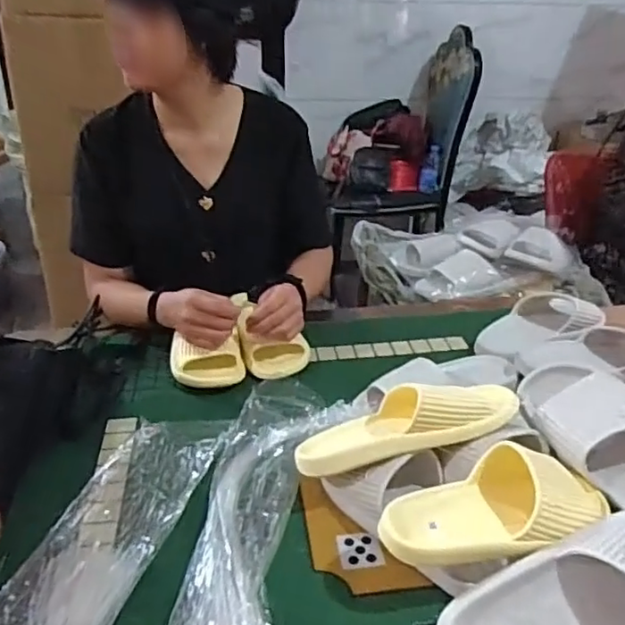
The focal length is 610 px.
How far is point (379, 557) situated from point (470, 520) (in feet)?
0.35

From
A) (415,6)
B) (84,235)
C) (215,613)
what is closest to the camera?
(215,613)

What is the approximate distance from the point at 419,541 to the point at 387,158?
2.19m

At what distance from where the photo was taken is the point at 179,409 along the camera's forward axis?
2.927 feet

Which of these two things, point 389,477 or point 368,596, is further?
point 389,477

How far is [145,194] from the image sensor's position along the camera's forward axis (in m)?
1.07

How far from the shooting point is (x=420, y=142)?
255.6 cm

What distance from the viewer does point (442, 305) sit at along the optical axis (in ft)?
3.76

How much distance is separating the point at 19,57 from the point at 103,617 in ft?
5.64

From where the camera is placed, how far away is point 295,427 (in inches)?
29.42

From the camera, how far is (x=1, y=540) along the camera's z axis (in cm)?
63.5

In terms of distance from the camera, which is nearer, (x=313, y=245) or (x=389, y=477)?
(x=389, y=477)

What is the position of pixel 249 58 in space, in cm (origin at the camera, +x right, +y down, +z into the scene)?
(-25.4, -102.6, 248.3)

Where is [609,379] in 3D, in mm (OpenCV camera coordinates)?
(324, 74, 671)

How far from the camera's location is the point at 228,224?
107.1 centimetres

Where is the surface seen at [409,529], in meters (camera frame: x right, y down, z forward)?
(0.089, 0.199, 0.562)

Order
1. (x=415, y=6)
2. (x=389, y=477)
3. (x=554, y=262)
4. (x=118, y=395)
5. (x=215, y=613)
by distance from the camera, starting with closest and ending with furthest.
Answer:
(x=215, y=613) < (x=389, y=477) < (x=118, y=395) < (x=554, y=262) < (x=415, y=6)

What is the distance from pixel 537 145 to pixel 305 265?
1.96 m

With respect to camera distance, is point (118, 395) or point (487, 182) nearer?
point (118, 395)

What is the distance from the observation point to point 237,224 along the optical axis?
42.38 inches

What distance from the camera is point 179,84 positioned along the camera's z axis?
1.01 m

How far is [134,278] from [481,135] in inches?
81.11

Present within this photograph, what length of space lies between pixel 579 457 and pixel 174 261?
0.72 m
